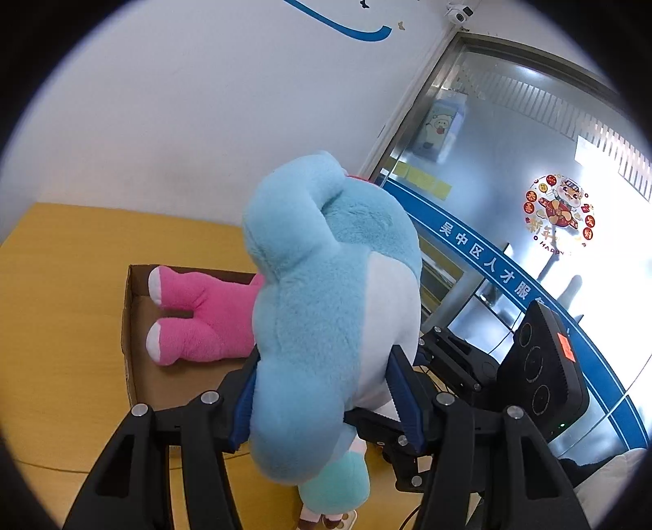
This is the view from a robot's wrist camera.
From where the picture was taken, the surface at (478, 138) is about 78.2 centimeters away.
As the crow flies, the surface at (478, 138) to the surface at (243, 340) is 111.4 centimeters.
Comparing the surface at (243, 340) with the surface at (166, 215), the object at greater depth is the surface at (166, 215).
